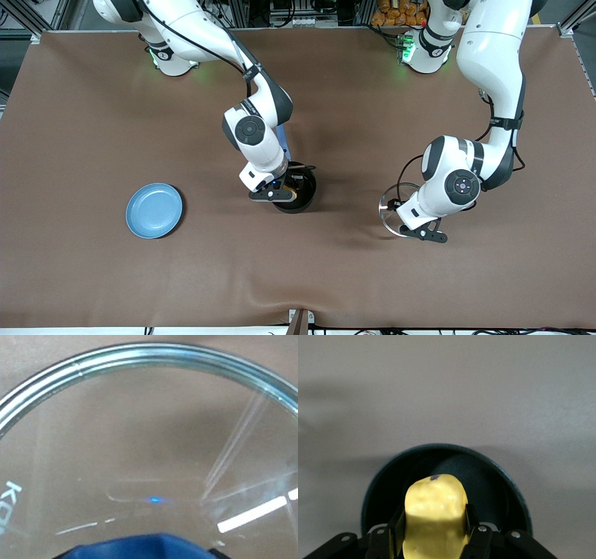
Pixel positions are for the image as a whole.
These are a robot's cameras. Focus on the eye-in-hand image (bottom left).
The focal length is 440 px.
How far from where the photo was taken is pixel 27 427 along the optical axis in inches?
9.85

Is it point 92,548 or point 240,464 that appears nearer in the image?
point 92,548

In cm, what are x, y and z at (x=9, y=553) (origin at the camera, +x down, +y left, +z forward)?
(6.2, 8.1, 27.1)

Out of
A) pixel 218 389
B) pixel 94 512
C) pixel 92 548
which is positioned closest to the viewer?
pixel 92 548

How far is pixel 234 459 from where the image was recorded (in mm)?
245

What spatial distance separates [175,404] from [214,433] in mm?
27

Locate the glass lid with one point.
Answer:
[152, 461]

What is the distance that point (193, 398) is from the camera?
24.0 centimetres

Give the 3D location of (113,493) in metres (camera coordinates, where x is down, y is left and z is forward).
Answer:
(0.026, 0.020, 0.261)

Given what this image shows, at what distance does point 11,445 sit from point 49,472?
2.5 centimetres

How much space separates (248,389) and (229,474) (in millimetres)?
48

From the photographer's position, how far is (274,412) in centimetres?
23.6

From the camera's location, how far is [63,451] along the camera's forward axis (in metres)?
0.26

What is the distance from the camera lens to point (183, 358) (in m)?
0.16

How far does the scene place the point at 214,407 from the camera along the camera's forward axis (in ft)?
0.79

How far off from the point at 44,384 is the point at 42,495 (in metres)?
0.11

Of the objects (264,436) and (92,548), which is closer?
(92,548)

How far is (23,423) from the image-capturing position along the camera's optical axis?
0.25 m
